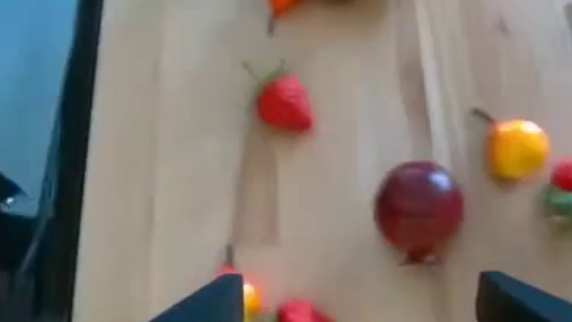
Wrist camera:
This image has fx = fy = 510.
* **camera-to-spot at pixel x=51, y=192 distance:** 352 millimetres
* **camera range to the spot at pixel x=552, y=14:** 305 millimetres
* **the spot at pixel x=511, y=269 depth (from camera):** 257 millimetres
